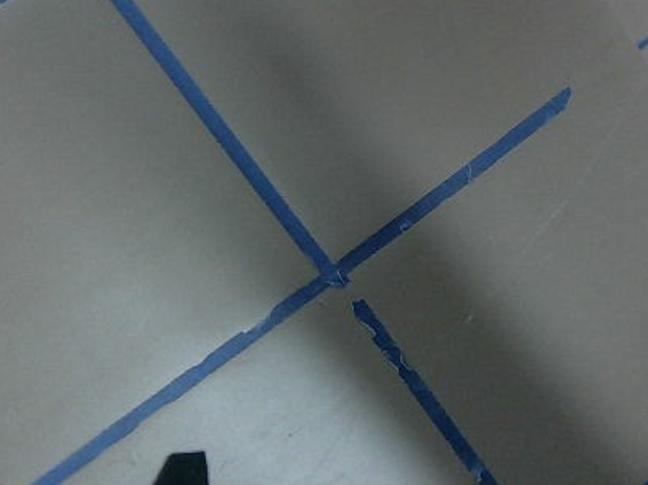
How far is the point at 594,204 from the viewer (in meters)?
0.457

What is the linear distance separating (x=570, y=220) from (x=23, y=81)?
33.3cm

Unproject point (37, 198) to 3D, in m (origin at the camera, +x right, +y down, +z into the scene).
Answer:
(-0.161, -0.025, 0.432)

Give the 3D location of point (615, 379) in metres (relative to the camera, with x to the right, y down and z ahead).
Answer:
(0.187, 0.089, 0.473)

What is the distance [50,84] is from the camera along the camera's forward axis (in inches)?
16.70

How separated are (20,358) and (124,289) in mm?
70

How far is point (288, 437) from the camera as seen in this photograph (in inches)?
18.15

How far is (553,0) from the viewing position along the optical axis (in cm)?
43.9

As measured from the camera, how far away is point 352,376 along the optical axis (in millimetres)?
459

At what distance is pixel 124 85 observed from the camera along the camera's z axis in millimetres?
427

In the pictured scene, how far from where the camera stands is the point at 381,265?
0.452m

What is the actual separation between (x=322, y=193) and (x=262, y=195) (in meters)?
0.035

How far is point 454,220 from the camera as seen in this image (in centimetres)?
45.2

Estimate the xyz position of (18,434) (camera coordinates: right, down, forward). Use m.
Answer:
(-0.175, 0.110, 0.448)

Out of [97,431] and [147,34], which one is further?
[97,431]

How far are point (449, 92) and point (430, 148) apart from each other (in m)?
0.036

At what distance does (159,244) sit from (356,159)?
0.409ft

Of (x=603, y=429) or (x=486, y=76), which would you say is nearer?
(x=486, y=76)

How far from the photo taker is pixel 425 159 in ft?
1.462

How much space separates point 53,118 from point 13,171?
0.122 feet

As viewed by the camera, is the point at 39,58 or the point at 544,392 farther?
the point at 544,392
